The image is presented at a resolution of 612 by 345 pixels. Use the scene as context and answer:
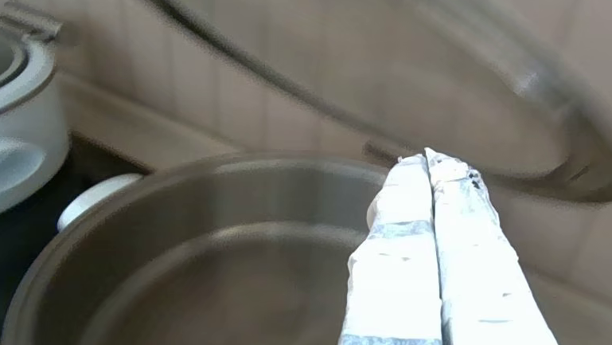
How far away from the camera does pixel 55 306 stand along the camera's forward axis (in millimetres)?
356

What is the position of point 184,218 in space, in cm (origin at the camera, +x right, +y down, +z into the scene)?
(-9.9, 3.9, 44.7)

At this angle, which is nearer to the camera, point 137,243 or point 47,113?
point 137,243

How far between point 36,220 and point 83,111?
22.3 cm

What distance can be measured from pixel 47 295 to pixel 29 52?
0.388 metres

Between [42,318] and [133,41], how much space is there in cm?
46.8

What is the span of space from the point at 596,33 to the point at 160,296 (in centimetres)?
40.7

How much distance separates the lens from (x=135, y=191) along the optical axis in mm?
415

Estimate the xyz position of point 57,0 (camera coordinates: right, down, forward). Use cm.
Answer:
(-33.8, -23.7, 78.2)

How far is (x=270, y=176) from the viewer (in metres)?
0.462

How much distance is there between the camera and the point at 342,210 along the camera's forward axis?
46.4 cm

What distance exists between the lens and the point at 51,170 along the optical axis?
1.963ft

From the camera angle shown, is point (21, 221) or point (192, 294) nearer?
point (192, 294)

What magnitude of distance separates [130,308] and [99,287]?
0.107 ft

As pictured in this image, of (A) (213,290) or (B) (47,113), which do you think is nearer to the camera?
(A) (213,290)

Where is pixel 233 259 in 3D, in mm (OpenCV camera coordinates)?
(-62, 77, 464)

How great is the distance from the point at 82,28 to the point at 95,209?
1.498ft

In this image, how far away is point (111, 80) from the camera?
77.7cm

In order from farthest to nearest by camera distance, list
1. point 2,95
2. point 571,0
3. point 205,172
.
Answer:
1. point 2,95
2. point 205,172
3. point 571,0

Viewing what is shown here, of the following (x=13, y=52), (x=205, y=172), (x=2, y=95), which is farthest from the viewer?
(x=13, y=52)

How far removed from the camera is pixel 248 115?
25.47 inches

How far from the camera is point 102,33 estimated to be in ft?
2.463

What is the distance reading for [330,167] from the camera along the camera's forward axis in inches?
17.86
